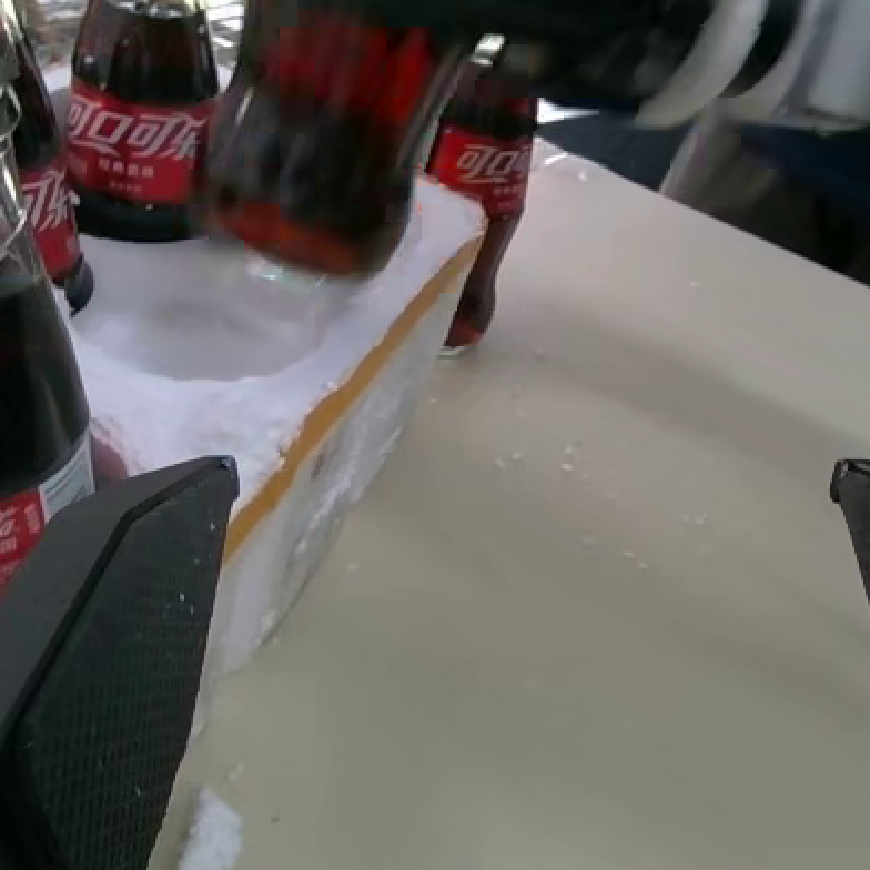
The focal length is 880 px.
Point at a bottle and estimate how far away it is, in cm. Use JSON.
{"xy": [143, 61], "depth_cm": 27.9}
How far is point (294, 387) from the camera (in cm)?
22.0
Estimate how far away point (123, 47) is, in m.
0.279
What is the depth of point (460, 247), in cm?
30.6
